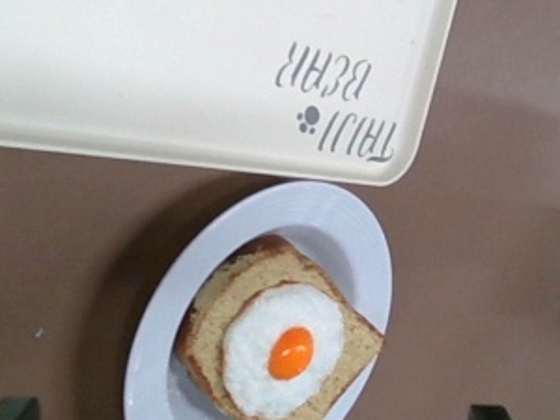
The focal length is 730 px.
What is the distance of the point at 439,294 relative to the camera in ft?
2.109

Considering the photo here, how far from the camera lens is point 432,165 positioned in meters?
0.583

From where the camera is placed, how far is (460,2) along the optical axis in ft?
1.793

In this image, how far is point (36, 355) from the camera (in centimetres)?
39.9

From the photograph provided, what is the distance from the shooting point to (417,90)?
536 millimetres

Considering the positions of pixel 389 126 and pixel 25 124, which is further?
pixel 389 126

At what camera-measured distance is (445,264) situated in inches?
25.04

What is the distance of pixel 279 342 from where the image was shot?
0.459 meters

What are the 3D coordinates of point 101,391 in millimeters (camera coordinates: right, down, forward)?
(-105, 106, 435)

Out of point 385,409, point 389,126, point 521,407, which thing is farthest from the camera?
point 521,407

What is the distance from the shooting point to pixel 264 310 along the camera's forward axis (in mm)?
450

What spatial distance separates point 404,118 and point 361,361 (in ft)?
0.591

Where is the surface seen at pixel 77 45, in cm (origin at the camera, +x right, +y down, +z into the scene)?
(-10.1, -8.2, 35.9)

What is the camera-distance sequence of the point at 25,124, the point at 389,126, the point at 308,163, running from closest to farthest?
the point at 25,124, the point at 308,163, the point at 389,126

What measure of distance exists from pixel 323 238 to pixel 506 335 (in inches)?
13.96

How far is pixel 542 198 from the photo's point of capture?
71.9 cm

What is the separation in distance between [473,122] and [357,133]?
14.3cm

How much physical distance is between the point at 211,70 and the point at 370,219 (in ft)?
0.514

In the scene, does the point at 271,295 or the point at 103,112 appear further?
the point at 271,295

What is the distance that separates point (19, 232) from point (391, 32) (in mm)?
283

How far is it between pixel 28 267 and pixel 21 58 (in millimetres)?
109

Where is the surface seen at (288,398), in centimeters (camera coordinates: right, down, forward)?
(0.6, 12.2, 48.0)
